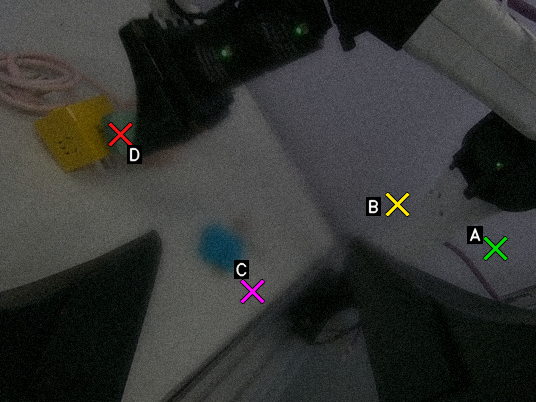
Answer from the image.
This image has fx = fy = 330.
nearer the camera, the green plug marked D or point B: The green plug marked D
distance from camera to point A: 700 millimeters
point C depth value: 492 millimeters
